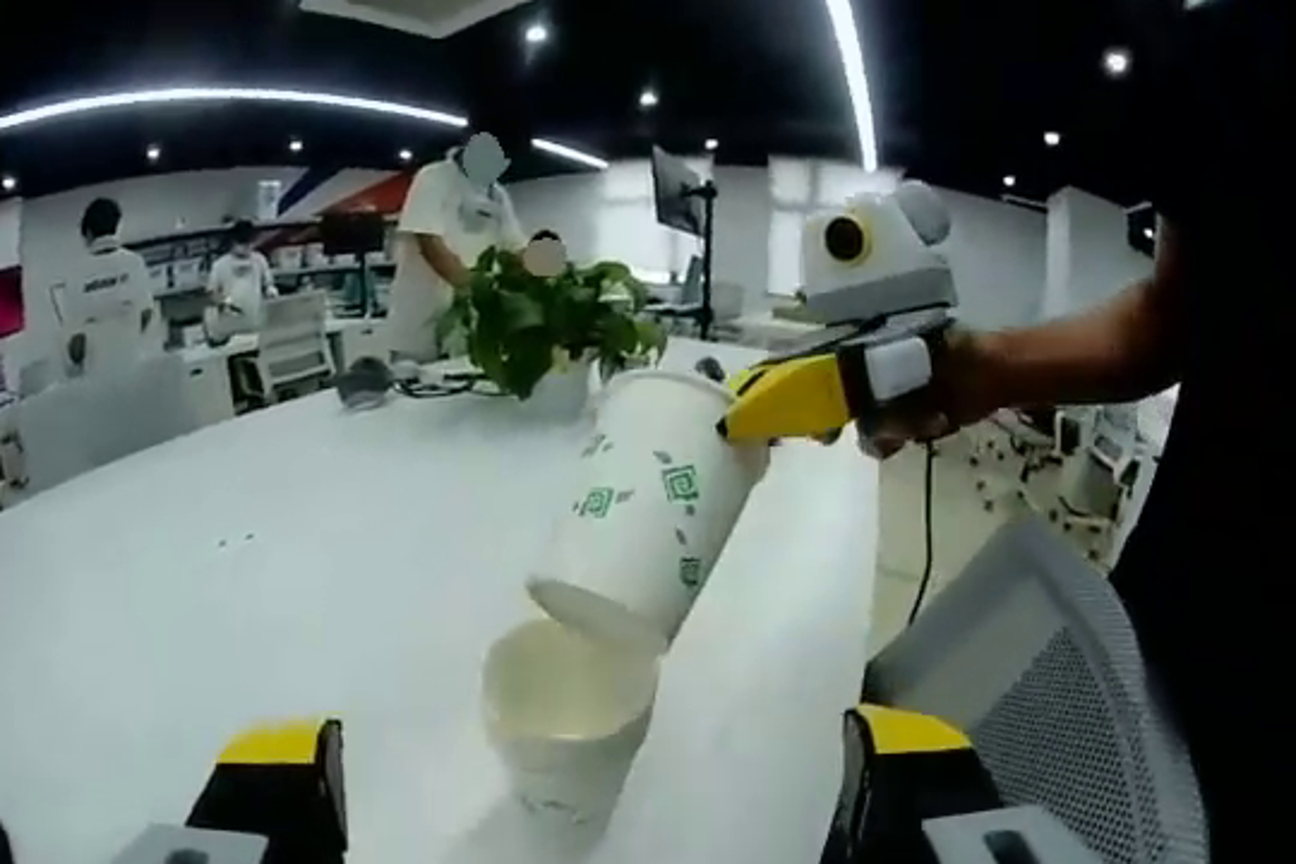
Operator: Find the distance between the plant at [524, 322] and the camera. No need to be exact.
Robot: 76 cm
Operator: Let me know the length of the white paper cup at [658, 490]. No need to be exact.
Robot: 9 cm
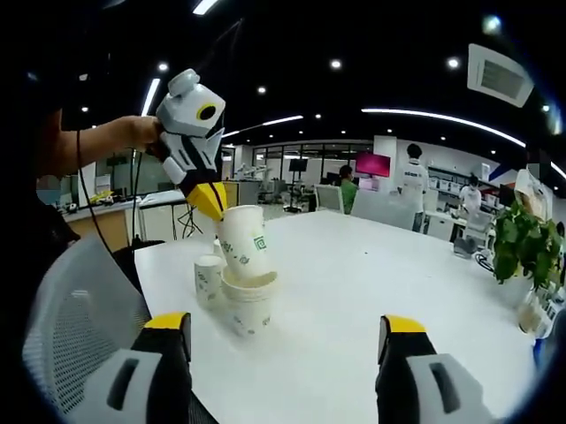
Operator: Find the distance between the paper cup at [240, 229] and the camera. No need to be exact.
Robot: 21 cm
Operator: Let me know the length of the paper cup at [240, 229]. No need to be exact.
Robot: 9 cm
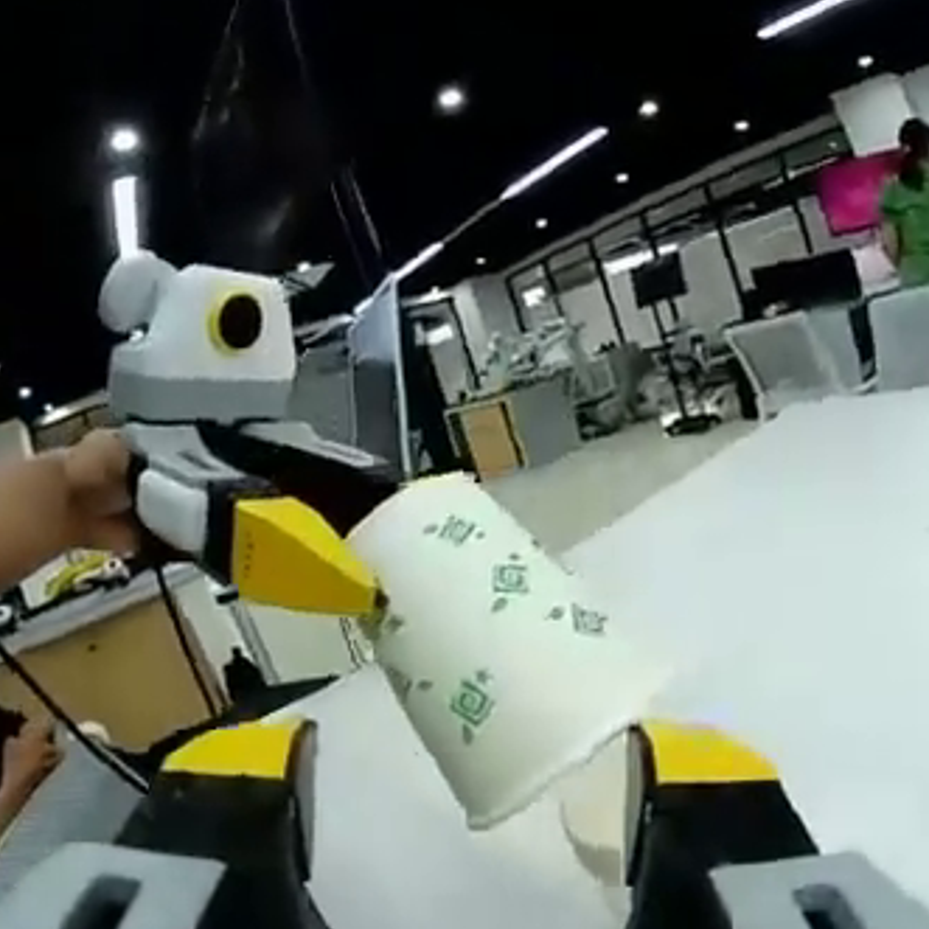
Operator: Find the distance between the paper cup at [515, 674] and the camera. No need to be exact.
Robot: 13 cm
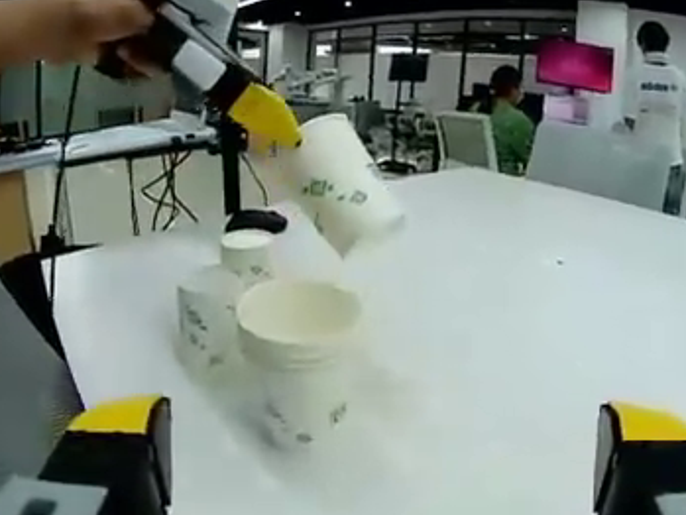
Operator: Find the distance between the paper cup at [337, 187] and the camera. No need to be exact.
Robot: 27 cm
